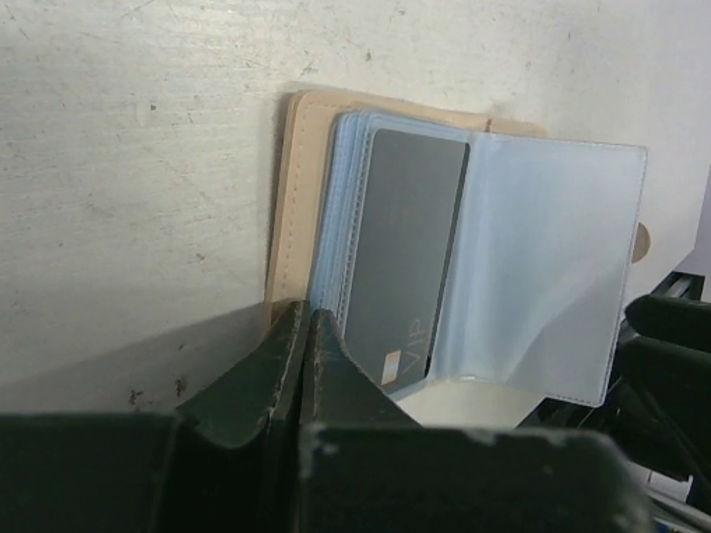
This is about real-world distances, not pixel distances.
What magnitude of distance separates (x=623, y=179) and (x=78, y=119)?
167 mm

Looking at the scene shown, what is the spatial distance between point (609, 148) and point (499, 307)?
6.6 centimetres

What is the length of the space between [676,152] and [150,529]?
531 millimetres

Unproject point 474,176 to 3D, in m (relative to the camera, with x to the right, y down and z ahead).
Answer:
(0.041, -0.031, 0.192)

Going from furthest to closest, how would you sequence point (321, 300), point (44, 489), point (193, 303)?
point (321, 300), point (193, 303), point (44, 489)

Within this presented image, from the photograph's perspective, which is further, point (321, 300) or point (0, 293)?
point (321, 300)

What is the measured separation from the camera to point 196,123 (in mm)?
117

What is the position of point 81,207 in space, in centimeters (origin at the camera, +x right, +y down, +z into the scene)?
(-5.3, -1.1, 10.2)

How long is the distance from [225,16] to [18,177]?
0.056 meters

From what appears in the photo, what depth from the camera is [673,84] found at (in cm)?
41.7

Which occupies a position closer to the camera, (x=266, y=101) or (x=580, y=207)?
(x=266, y=101)

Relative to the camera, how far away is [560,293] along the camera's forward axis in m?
0.198

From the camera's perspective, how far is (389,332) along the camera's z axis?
0.572 ft

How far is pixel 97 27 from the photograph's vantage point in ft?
0.319

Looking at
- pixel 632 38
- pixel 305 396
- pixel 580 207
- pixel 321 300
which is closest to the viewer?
pixel 305 396

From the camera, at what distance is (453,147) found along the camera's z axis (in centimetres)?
17.7

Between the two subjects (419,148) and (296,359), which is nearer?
(296,359)

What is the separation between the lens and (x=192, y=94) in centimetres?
11.5

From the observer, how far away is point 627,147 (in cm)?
18.8

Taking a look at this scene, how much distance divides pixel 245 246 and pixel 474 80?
0.378 feet

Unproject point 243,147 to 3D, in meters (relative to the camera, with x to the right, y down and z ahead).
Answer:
(-0.027, -0.028, 0.129)

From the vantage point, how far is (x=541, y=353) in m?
0.204

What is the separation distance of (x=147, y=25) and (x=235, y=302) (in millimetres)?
66
